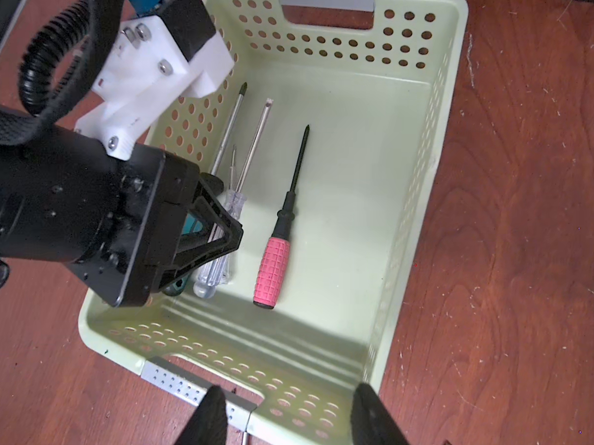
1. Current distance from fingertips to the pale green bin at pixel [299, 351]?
about 18.5 centimeters
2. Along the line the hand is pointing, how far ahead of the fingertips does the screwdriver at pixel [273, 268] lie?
about 16.6 centimeters
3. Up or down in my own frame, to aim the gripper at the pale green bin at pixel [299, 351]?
down
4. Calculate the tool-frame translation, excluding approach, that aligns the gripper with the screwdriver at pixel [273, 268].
2.1 centimeters to the left / 6.9 centimeters down
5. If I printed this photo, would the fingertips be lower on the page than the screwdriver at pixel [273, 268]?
yes
